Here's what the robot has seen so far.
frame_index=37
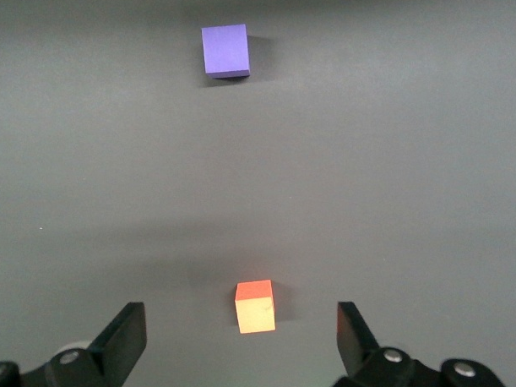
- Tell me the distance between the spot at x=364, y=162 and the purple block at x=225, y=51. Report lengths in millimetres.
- Around 276 mm
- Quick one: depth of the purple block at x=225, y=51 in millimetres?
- Around 451 mm
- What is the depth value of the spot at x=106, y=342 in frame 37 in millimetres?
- Around 117 mm
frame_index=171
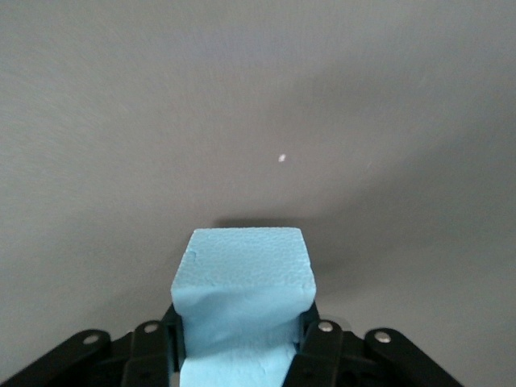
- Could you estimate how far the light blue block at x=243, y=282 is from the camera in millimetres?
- Around 127 mm
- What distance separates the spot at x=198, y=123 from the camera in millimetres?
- Around 172 mm
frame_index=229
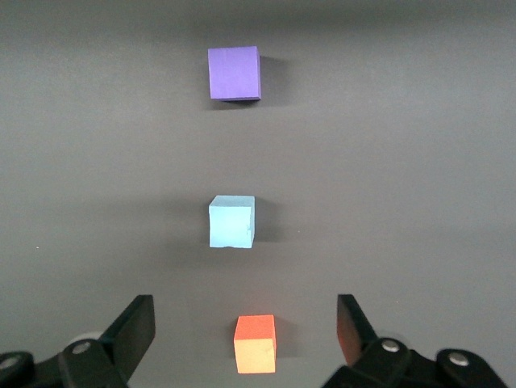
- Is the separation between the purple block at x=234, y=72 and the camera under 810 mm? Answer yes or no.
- Yes
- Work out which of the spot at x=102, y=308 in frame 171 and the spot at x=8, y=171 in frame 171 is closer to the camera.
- The spot at x=8, y=171 in frame 171
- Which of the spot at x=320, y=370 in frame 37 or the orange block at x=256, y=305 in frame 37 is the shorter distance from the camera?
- The orange block at x=256, y=305 in frame 37
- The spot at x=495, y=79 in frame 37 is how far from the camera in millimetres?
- Around 509 mm
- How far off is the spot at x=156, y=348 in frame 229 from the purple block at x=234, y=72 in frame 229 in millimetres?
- Around 483 mm
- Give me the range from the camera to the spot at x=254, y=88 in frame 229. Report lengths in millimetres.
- Around 390 mm
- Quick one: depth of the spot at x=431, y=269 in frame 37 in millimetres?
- Around 573 mm
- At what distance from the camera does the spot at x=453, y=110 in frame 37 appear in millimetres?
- Around 519 mm
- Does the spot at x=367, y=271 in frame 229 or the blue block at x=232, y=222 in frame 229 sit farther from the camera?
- The spot at x=367, y=271 in frame 229
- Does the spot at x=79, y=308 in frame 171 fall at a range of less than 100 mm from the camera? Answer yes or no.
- No
